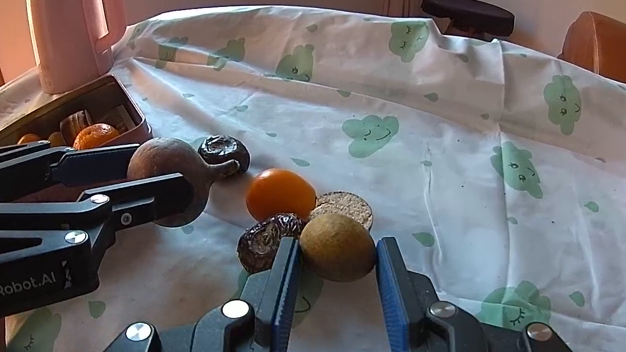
Given the small round tan fruit near x=338, y=248 and the glossy orange fruit near x=276, y=190, return the one closer to the camera. -> small round tan fruit
In the real world, how wide is the small round tan fruit near x=338, y=248 in inches? Just the number. -> 1.0
